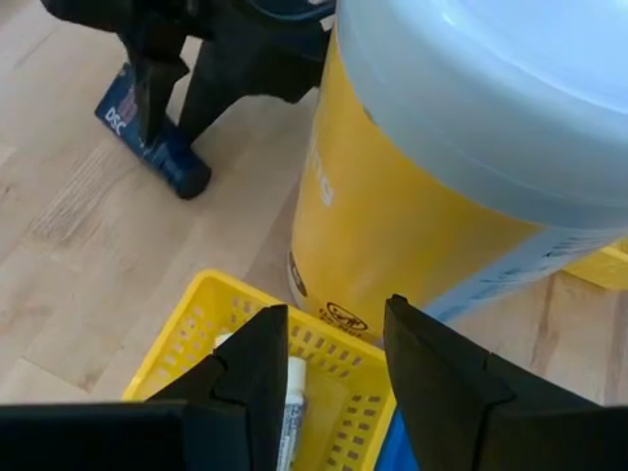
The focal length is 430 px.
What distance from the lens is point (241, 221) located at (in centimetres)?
28.6

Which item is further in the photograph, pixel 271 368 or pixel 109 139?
pixel 109 139

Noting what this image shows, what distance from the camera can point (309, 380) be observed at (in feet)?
0.809

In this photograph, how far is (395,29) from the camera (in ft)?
0.265

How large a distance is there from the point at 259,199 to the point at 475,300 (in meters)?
0.180

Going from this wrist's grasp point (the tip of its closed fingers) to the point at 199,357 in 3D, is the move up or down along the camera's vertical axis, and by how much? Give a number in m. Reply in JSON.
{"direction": "down", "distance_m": 0.049}

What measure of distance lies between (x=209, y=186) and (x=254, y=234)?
0.048m

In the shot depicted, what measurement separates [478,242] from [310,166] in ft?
0.234

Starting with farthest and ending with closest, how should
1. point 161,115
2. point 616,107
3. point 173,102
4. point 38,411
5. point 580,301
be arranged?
point 173,102 > point 580,301 > point 161,115 > point 616,107 > point 38,411

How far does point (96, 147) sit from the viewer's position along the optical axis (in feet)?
0.967

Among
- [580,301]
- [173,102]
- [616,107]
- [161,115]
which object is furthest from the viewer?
[173,102]

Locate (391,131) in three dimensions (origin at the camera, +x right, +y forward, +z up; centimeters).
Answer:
(1.7, 9.5, 2.3)

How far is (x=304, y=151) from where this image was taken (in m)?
0.315

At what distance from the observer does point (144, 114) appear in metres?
0.260

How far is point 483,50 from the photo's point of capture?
7.4cm

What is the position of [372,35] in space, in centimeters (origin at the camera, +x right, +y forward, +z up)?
(1.2, 8.7, 4.1)

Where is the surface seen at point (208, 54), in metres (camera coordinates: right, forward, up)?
(-0.060, 0.238, 0.103)

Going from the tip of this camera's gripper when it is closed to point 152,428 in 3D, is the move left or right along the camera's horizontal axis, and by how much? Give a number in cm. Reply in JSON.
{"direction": "left", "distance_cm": 1.9}

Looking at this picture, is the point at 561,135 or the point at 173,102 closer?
the point at 561,135

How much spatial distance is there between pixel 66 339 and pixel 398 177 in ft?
0.753

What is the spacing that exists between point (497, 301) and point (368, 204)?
0.662 ft

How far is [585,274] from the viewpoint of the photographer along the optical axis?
0.285 meters

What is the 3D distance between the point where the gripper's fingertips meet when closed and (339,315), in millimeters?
102

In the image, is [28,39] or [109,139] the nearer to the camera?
[109,139]

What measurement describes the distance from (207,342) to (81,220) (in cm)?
12.1

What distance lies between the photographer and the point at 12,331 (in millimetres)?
239

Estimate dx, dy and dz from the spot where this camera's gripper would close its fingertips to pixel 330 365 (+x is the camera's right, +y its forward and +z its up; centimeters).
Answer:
(0.4, 12.4, -5.2)
